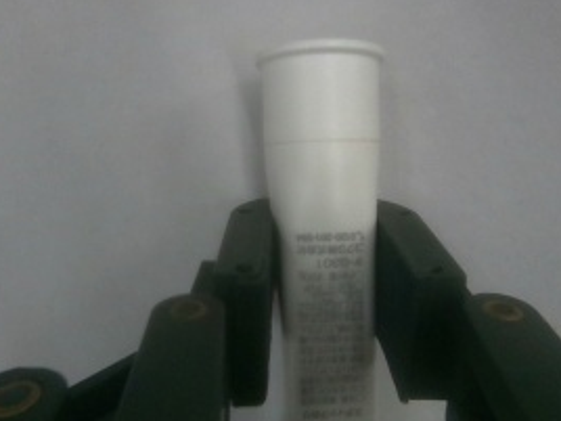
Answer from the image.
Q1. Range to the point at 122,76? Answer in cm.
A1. I'd estimate 11.0cm.

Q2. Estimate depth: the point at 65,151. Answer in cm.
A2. Estimated at 11.0cm.

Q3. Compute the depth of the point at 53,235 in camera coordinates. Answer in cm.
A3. I'd estimate 11.2cm.

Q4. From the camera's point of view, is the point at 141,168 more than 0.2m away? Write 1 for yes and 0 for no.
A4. 0

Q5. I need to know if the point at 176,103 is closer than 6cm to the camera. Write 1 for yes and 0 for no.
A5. 0

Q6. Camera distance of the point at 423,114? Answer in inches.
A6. Looks like 4.6in.

